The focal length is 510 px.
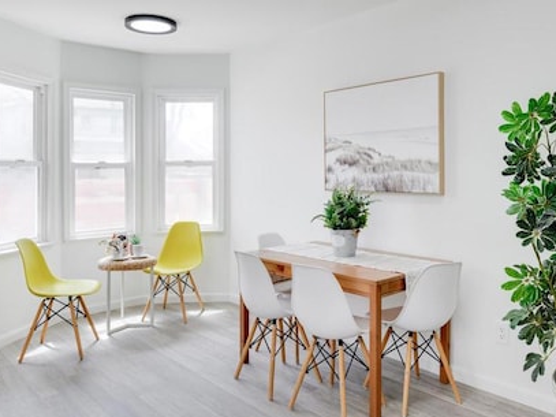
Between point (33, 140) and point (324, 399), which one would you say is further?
point (33, 140)

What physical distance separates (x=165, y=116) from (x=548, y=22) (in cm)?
372

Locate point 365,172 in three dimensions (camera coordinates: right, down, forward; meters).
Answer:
(0.66, -0.27, 3.83)

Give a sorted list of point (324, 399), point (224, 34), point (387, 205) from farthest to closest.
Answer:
point (224, 34) > point (387, 205) > point (324, 399)

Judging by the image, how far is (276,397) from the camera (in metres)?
3.19

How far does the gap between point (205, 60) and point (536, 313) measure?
13.2 ft

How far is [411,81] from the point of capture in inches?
136

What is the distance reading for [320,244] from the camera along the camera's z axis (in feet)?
13.6

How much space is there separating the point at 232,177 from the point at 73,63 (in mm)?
1838

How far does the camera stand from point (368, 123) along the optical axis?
12.4ft

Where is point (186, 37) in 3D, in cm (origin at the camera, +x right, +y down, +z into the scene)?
(-82, -154, 457)

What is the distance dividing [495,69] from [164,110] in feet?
11.1

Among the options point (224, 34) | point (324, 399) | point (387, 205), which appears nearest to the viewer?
point (324, 399)

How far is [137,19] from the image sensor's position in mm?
3915

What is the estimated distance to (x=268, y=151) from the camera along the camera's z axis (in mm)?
4806

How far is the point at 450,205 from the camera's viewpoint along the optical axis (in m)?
3.30

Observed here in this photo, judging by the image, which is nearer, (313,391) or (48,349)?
(313,391)

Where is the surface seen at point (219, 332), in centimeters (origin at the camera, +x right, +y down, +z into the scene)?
(-49, 105, 445)

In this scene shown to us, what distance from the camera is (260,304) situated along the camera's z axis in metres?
3.22

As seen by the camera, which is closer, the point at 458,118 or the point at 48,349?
the point at 458,118

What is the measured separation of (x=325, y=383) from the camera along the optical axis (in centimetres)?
338

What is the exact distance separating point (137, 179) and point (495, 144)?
3528 millimetres

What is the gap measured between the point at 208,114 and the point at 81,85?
1249 mm
